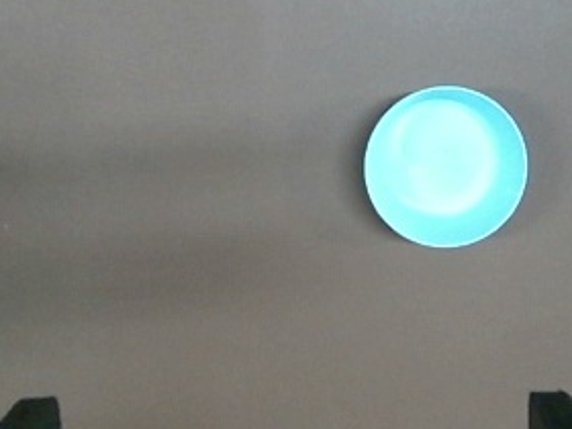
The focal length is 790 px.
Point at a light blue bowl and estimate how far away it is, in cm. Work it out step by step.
Position in the image: (446, 152)
Endpoints: (364, 166), (526, 166)
Span in pixels = 526 − 364 = 162 px
True span ≈ 12.1 cm
Distance from the camera = focal length × true span ÷ span in pixels = 790 × 12.1 ÷ 162 = 59.0 cm
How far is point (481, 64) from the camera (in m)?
0.610
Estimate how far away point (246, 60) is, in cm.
61.0
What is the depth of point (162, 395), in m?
0.640
